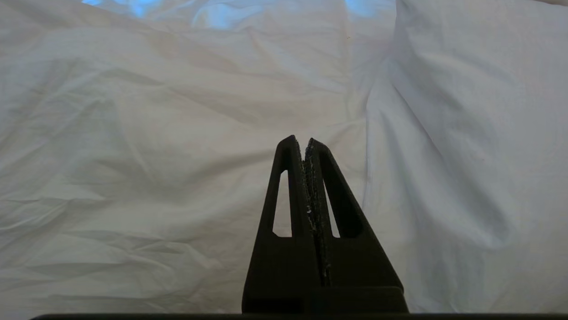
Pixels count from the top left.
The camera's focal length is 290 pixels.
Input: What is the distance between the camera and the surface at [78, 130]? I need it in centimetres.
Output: 37.5 centimeters
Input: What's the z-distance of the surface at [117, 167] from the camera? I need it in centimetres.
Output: 36.1 centimeters
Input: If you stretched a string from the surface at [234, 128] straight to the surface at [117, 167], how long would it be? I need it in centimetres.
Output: 15.6 centimeters
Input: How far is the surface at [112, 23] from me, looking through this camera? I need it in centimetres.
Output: 49.9 centimeters
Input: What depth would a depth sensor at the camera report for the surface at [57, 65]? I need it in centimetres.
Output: 40.6 centimeters
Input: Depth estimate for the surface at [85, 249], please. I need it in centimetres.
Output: 38.1 centimeters
